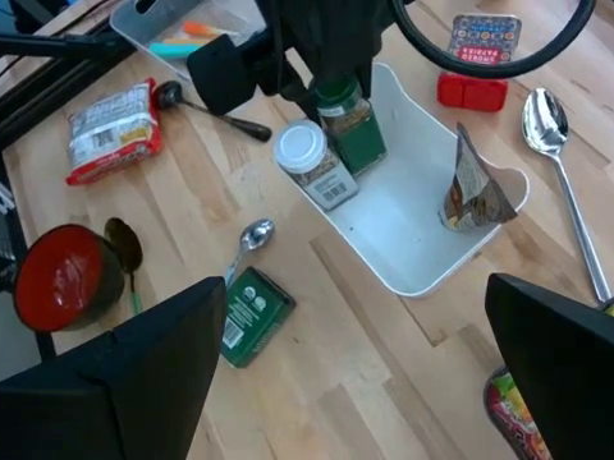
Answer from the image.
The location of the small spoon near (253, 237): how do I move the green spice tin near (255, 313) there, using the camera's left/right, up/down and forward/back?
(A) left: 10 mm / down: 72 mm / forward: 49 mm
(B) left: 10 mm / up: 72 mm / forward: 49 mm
(B) left: 10 mm / up: 72 mm / forward: 49 mm
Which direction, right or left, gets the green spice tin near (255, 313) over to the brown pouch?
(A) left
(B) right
(B) right
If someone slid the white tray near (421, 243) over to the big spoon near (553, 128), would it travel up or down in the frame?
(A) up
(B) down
(A) up
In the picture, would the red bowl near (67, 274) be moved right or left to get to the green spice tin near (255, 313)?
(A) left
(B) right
(B) right
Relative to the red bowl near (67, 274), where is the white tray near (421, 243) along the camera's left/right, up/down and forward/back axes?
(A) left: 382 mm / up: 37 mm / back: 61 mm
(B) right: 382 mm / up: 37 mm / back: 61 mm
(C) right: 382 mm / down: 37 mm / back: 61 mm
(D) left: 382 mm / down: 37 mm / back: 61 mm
(B) right: 382 mm / up: 37 mm / back: 61 mm
